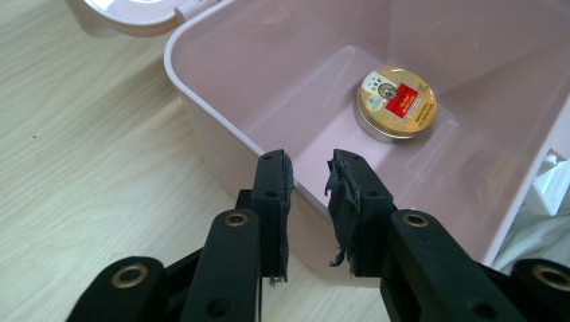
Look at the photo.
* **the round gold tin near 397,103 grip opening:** 6.8 cm
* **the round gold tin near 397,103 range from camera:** 25.7 cm
